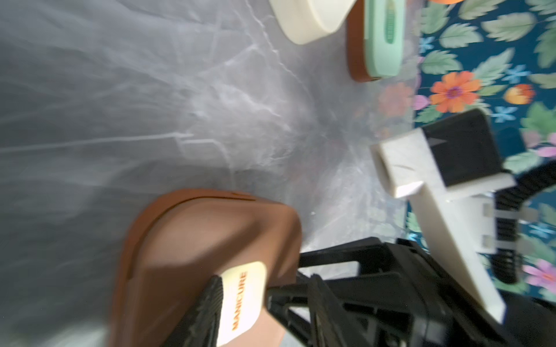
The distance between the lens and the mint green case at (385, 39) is 216 mm.
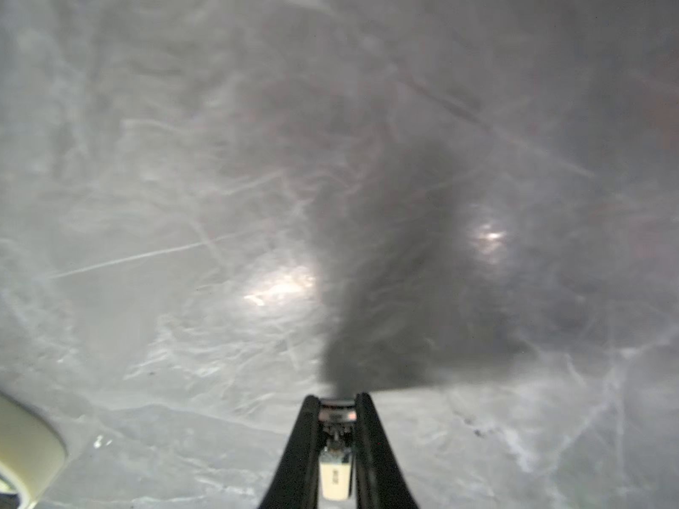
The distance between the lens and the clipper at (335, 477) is 91 mm.
